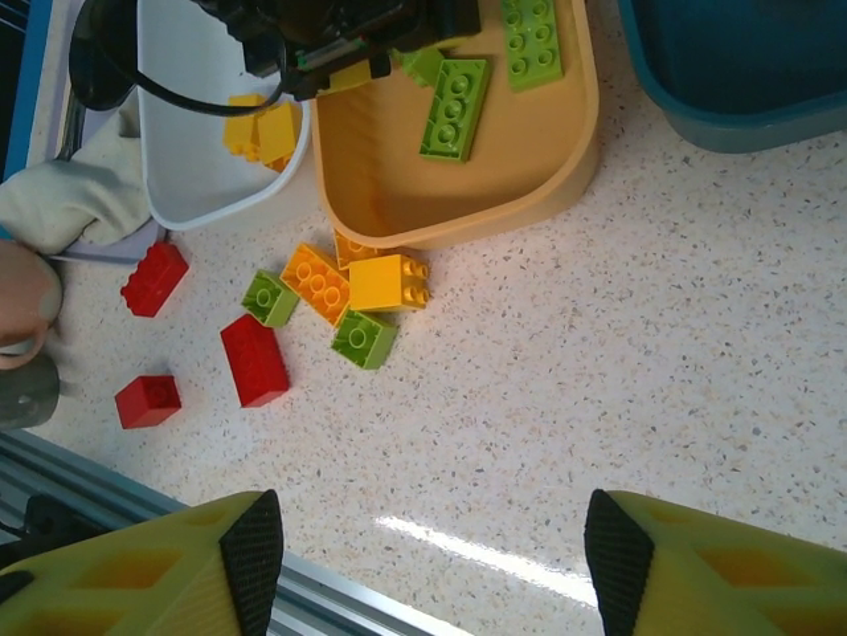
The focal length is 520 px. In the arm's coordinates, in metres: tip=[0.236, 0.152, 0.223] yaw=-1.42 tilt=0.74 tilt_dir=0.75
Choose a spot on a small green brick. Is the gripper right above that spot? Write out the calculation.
Small green brick: at (365, 337)
Spot straight below the gripper: (612, 429)
Offset right in the picture ≈ -0.146 m
Offset up in the picture ≈ 0.058 m
Picture right, in the arm's axes = (cos(yaw), sin(yaw)) = (cos(-1.42), sin(-1.42)) = (0.150, -0.989)
Picture up, in the arm's axes = (-sin(yaw), cos(yaw)) = (0.989, 0.150)
Move = offset right * picture right + offset up * picture up = -0.146 * (0.150, -0.989) + 0.058 * (0.989, 0.150) = (0.035, 0.153) m
Target = tip + move = (0.236, 0.152) + (0.035, 0.153) = (0.271, 0.305) m
Length of the move = sqrt(0.035^2 + 0.153^2) = 0.157 m
Lined up (within 0.02 m)? 0.157 >= 0.02, so no
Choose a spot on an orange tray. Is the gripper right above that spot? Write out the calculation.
Orange tray: at (389, 198)
Spot straight below the gripper: (612, 429)
Offset right in the picture ≈ -0.134 m
Offset up in the picture ≈ 0.153 m
Picture right, in the arm's axes = (cos(yaw), sin(yaw)) = (cos(-1.42), sin(-1.42)) = (0.150, -0.989)
Picture up, in the arm's axes = (-sin(yaw), cos(yaw)) = (0.989, 0.150)
Move = offset right * picture right + offset up * picture up = -0.134 * (0.150, -0.989) + 0.153 * (0.989, 0.150) = (0.131, 0.155) m
Target = tip + move = (0.236, 0.152) + (0.131, 0.155) = (0.367, 0.307) m
Length of the move = sqrt(0.131^2 + 0.155^2) = 0.203 m
Lined up (within 0.02 m)? 0.203 >= 0.02, so no
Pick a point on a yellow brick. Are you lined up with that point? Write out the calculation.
Yellow brick: at (387, 284)
Spot straight below the gripper: (612, 429)
Offset right in the picture ≈ -0.123 m
Offset up in the picture ≈ 0.088 m
Picture right, in the arm's axes = (cos(yaw), sin(yaw)) = (cos(-1.42), sin(-1.42)) = (0.150, -0.989)
Picture up, in the arm's axes = (-sin(yaw), cos(yaw)) = (0.989, 0.150)
Move = offset right * picture right + offset up * picture up = -0.123 * (0.150, -0.989) + 0.088 * (0.989, 0.150) = (0.069, 0.135) m
Target = tip + move = (0.236, 0.152) + (0.069, 0.135) = (0.305, 0.287) m
Length of the move = sqrt(0.069^2 + 0.135^2) = 0.152 m
Lined up (within 0.02 m)? 0.152 >= 0.02, so no
